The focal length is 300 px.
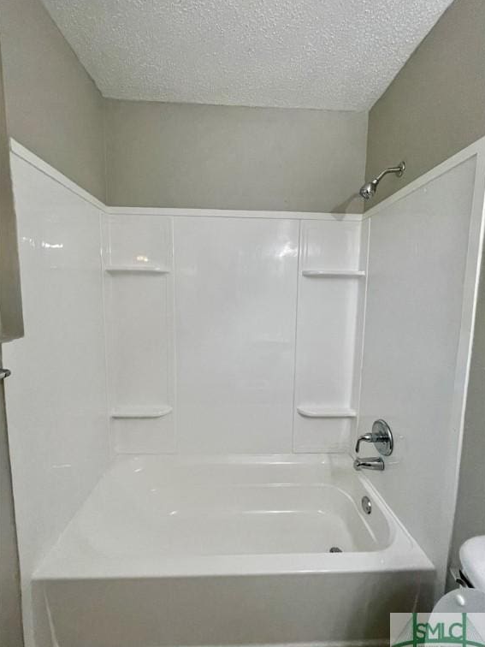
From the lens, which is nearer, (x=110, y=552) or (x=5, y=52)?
(x=5, y=52)

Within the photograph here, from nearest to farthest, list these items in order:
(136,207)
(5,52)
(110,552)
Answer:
1. (5,52)
2. (110,552)
3. (136,207)

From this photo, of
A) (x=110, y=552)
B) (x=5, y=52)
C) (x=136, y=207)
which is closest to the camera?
(x=5, y=52)

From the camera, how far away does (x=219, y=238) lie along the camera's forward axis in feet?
5.46

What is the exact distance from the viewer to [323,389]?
1.78 metres

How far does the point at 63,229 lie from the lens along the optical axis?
3.87 ft

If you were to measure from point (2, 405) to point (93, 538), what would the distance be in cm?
82

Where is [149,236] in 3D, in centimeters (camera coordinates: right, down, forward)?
(-50, -47, 164)

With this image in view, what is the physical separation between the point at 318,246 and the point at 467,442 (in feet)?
3.72

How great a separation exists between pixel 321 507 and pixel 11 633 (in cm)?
142

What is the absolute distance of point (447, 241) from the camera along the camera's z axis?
1.02 m

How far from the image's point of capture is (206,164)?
5.38 ft

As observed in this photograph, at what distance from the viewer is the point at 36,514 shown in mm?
1022

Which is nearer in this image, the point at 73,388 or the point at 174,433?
the point at 73,388

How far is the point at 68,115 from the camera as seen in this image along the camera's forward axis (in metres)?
1.23

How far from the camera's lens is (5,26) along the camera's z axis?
0.88 meters

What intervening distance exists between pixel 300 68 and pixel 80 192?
109 cm

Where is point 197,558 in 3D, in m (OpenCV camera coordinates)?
(-0.16, 0.83, 1.07)

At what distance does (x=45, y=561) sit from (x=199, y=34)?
1985 millimetres

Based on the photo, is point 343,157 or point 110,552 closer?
point 110,552

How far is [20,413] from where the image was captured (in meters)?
0.93

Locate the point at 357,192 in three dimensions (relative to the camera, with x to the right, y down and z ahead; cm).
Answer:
(64, -73, 169)

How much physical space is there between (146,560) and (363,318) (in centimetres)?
145
